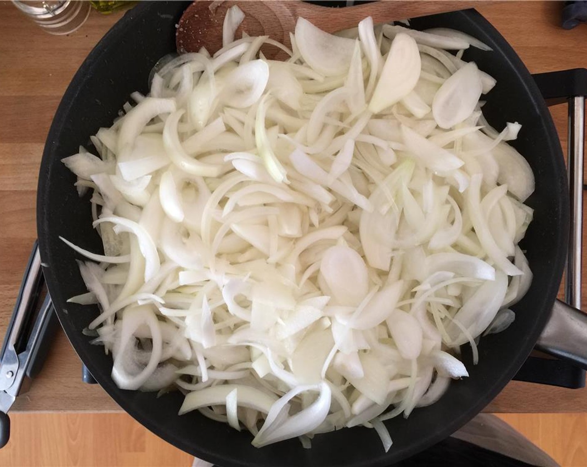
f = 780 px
The breadth of the pile of sliced onions is about 255 millimeters.
The distance between the lens and the pile of sliced onions is 432 millimeters.
